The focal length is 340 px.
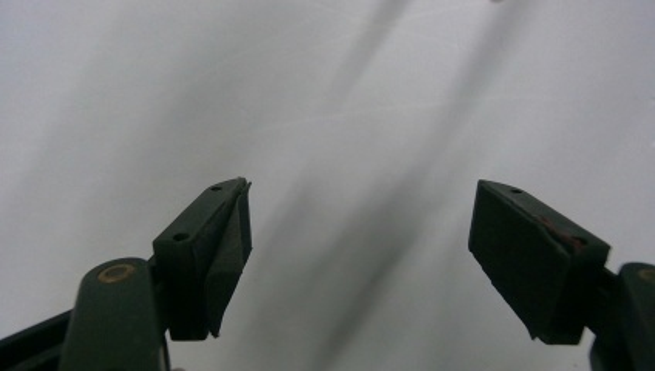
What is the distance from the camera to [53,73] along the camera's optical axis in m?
0.120

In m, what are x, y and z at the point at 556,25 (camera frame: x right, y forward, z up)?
(0.082, 0.120, 0.058)

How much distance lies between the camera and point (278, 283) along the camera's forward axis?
13.2 cm

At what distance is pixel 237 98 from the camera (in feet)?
0.399

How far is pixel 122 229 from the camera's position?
12.8 centimetres

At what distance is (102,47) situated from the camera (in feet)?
0.389

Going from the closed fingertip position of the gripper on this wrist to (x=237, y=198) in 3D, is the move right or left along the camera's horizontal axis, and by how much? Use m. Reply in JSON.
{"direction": "left", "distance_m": 0.034}

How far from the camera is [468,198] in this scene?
0.420 ft

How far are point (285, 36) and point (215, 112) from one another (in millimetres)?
37

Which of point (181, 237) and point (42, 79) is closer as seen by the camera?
point (181, 237)

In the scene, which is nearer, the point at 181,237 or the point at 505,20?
the point at 181,237

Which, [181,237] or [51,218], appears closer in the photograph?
[181,237]

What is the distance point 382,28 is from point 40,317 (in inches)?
6.78

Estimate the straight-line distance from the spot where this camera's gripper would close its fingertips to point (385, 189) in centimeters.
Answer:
1.9

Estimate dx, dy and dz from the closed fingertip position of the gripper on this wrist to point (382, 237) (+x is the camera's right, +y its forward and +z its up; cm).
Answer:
(1.2, 1.6, -1.2)

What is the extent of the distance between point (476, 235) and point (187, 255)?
0.075 m

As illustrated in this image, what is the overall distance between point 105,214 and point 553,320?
14.4 centimetres

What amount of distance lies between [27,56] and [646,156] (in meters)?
0.231

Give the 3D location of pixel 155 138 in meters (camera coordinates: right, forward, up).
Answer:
(-0.064, 0.123, 0.018)

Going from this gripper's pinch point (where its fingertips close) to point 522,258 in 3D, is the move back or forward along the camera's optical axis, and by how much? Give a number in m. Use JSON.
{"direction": "back", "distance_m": 0.038}

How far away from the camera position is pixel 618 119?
12.4cm

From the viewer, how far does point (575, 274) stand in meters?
0.063

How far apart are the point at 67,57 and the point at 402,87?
12.1 cm

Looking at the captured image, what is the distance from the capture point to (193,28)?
118mm

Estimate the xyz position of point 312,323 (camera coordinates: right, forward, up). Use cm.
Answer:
(-0.6, 13.4, -5.5)
